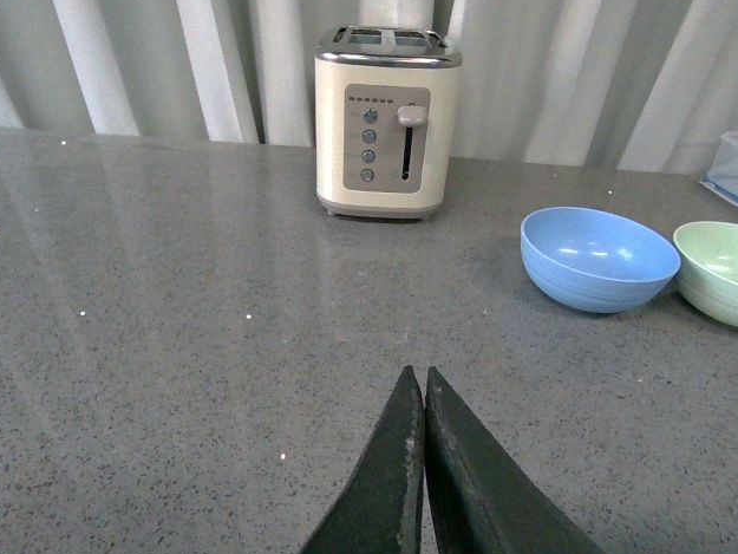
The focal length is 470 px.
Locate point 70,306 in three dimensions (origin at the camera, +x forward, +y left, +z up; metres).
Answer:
(0.395, 0.253, -0.025)

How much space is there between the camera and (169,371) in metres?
0.34

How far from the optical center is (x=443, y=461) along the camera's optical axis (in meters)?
0.08

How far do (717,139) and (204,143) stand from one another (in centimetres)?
80.4

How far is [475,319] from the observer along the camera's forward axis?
15.84 inches

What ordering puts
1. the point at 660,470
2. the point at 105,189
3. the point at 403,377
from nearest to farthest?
the point at 403,377 < the point at 660,470 < the point at 105,189

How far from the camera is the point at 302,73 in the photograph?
705mm

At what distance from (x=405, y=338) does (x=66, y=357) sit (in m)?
0.26

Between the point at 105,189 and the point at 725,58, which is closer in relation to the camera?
the point at 105,189

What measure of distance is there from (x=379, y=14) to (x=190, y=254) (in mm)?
433

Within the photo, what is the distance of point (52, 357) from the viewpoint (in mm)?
345

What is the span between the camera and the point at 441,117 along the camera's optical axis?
1.546 ft

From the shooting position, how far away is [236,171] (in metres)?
0.67

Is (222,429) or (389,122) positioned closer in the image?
(222,429)

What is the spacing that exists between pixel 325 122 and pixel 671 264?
0.35 metres

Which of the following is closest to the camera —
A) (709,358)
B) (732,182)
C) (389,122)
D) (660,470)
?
(660,470)

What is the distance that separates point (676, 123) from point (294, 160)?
0.57 meters

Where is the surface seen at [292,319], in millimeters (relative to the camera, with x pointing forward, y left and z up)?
(393, 64, -36)

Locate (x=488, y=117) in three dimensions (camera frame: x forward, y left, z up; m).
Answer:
(0.726, -0.183, 0.245)

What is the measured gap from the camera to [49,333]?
36.6 centimetres

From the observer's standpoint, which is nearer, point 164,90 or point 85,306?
point 85,306

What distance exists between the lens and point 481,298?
0.43 m

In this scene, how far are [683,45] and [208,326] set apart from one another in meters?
0.70
